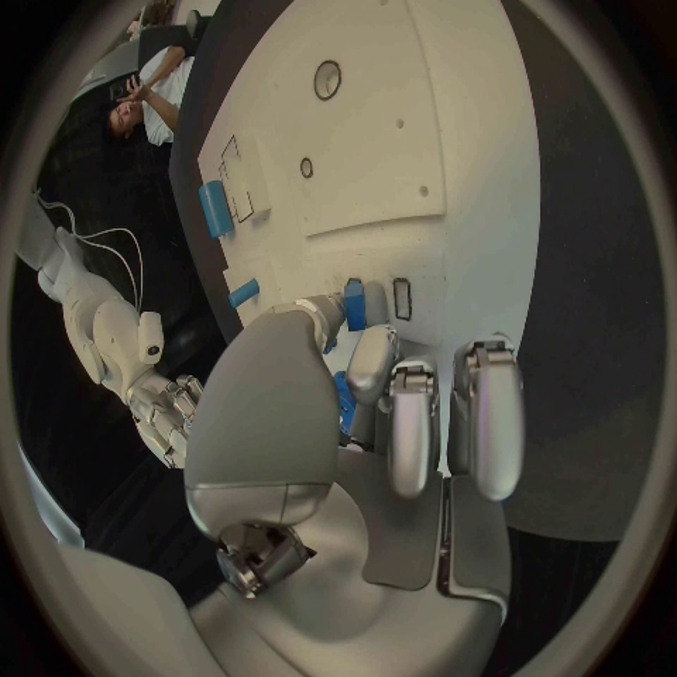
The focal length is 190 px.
(1) Am I right that the spot at pixel (210, 253) is closer to the camera than the spot at pixel (446, 367), or not?
Solution: no
(2) Range to the spot at pixel (388, 267)?
Solution: about 4.7 inches
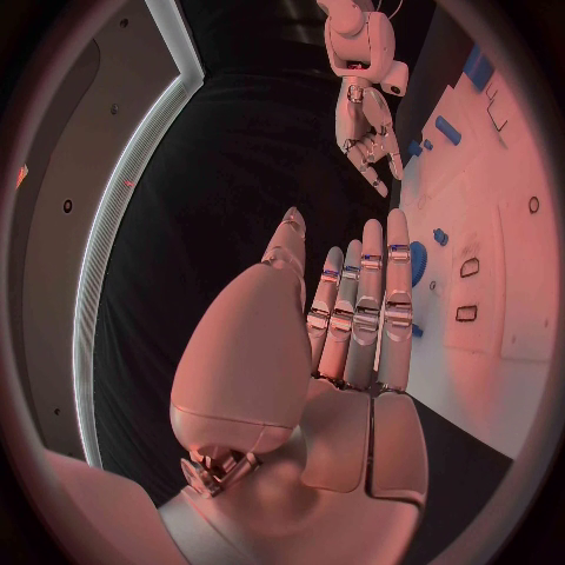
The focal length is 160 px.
(3) Am I right that the spot at pixel (223, 168) is closer to the camera than the spot at pixel (409, 206), or not?
Solution: no
(4) Range to the spot at pixel (245, 137)?
Solution: about 29.0 inches
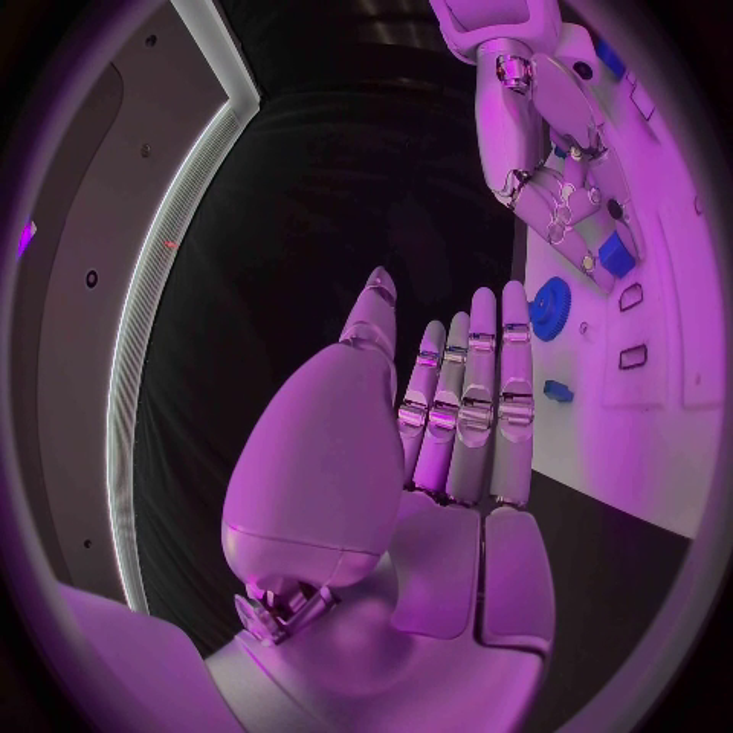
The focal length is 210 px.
(5) Am I right that the spot at pixel (523, 237) is closer to the camera than the spot at pixel (278, 326), or not?
Solution: yes
(6) Range to the spot at pixel (379, 190)?
Solution: about 26.6 inches
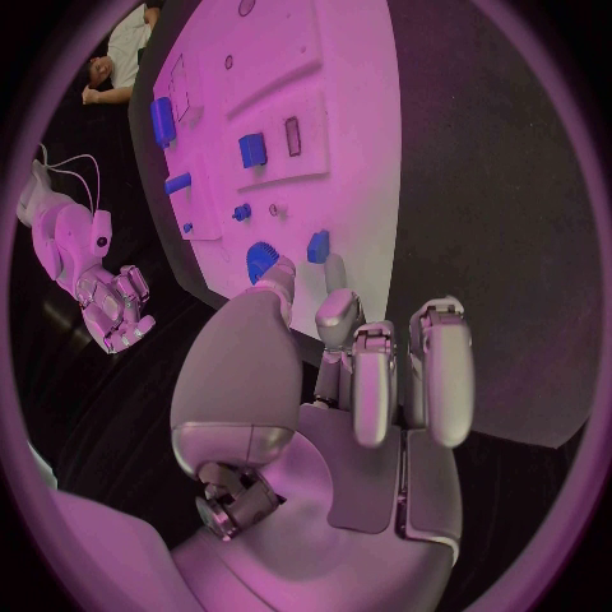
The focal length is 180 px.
(7) Am I right that the spot at pixel (404, 251) is closer to the camera than the spot at pixel (404, 328), or not?
Solution: yes
(8) Range to the spot at pixel (156, 366)?
Solution: about 26.3 inches
